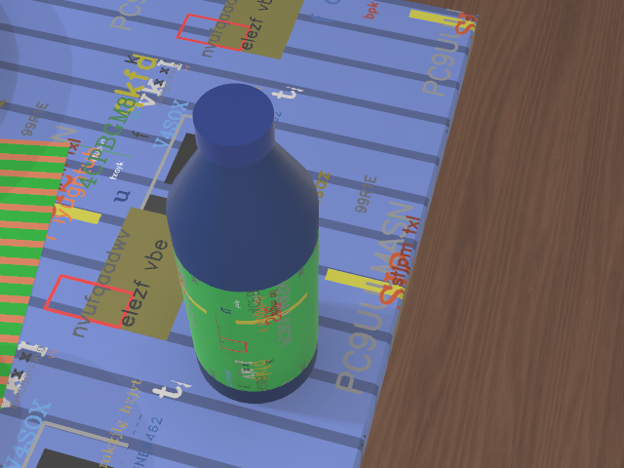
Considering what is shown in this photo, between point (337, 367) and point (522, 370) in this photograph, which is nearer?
point (337, 367)

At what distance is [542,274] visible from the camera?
1.561 m

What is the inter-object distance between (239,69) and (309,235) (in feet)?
0.821

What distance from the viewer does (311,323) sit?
47.8 centimetres

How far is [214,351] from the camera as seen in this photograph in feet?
1.557

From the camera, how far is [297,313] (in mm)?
453

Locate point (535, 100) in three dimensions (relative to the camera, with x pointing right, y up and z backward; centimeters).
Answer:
(38.7, 23.0, -175.4)

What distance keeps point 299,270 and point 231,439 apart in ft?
0.396

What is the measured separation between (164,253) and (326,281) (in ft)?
0.300

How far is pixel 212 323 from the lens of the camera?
450mm

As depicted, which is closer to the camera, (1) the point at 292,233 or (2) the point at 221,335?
(1) the point at 292,233

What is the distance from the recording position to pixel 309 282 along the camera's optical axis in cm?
44.4

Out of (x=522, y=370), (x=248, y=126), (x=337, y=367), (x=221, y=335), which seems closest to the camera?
(x=248, y=126)

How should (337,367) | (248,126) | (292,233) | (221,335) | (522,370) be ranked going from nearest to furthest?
(248,126) → (292,233) → (221,335) → (337,367) → (522,370)

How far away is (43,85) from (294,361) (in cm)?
26.2

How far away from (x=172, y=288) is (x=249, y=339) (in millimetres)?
108

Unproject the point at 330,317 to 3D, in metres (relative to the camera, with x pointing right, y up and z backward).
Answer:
(0.010, -0.044, -0.539)

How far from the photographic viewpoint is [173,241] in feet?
1.380

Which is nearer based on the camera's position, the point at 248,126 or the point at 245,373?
the point at 248,126

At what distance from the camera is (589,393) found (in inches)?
57.15

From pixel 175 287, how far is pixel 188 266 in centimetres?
13.4

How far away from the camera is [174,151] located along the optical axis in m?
0.601

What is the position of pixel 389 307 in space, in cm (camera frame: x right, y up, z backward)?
(4.1, -3.9, -54.3)
